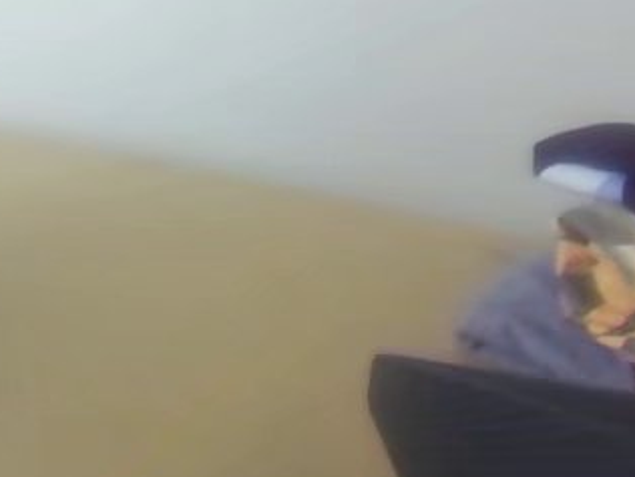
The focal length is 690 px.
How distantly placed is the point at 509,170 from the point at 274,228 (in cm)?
31.1

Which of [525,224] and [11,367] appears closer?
[11,367]

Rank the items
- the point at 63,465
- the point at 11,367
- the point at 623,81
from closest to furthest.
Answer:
the point at 63,465, the point at 11,367, the point at 623,81

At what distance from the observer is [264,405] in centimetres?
31.9

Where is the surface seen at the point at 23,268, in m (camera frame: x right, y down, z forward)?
(-0.181, 0.020, 0.401)

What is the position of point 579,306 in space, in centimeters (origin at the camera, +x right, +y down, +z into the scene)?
(13.6, 3.6, 33.7)

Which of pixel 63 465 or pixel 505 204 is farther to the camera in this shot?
pixel 505 204

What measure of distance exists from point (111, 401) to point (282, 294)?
0.136 m

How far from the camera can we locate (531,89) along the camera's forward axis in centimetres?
65.6

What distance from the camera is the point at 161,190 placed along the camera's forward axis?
534 millimetres

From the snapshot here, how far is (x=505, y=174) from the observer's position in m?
0.695

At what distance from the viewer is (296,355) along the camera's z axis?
1.182 ft

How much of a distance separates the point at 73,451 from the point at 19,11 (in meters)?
0.726

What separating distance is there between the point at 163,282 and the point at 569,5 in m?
0.469

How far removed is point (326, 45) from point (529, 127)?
22.7 centimetres

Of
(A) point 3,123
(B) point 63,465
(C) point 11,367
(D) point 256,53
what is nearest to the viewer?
(B) point 63,465

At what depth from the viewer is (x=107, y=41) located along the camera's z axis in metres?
0.788

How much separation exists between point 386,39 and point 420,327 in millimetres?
381

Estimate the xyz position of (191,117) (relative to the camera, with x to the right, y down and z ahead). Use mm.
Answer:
(-145, -141, 790)

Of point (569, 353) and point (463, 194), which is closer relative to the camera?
point (569, 353)

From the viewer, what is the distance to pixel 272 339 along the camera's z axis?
1.217 feet

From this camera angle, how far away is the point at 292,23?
0.709 m

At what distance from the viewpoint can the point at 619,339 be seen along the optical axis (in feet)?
1.045
